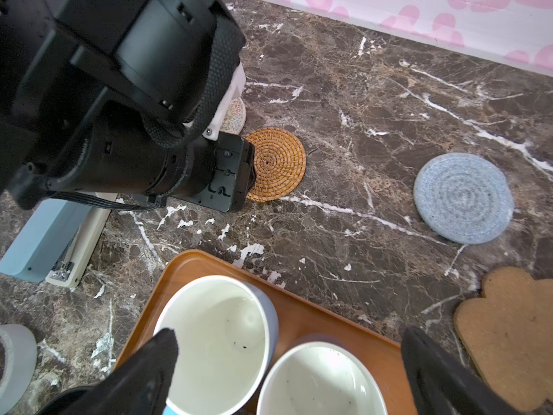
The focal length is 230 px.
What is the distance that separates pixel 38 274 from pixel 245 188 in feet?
0.808

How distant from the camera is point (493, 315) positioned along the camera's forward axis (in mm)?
221

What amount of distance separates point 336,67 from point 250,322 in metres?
0.359

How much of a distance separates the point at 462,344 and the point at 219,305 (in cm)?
24.7

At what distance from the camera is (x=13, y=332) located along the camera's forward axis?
0.283 metres

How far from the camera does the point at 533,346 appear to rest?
0.686ft

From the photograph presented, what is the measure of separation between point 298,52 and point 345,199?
0.252 m

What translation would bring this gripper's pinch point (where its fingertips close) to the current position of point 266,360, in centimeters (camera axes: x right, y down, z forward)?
(-0.9, 4.3, 5.9)

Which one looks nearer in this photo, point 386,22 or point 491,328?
point 491,328

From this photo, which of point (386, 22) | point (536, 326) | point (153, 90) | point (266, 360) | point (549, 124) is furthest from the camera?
point (386, 22)

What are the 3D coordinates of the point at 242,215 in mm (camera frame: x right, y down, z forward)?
(-43, 10, 303)

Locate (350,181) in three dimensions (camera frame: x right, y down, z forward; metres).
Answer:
(0.095, -0.031, 0.295)

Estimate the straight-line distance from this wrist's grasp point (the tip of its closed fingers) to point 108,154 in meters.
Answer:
0.119

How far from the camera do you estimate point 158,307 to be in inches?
10.98

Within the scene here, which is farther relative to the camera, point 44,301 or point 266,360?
point 44,301

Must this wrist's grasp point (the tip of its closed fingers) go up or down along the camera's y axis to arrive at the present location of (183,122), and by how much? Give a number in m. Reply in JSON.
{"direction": "up", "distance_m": 0.094}

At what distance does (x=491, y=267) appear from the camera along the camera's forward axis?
0.239 m

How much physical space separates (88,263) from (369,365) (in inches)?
14.03

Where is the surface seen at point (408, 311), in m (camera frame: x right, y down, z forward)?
(0.139, 0.103, 0.239)

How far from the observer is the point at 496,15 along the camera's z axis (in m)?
0.310

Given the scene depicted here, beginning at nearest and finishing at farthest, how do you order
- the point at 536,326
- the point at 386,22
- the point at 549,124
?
the point at 536,326, the point at 549,124, the point at 386,22

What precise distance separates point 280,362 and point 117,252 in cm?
26.2

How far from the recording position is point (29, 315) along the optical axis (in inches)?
12.03

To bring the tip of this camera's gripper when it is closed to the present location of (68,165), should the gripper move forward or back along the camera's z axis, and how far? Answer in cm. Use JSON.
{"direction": "forward", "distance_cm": 2.0}

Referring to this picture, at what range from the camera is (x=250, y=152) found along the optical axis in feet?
0.731

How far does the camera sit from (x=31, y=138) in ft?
0.311

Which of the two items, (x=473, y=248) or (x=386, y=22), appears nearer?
(x=473, y=248)
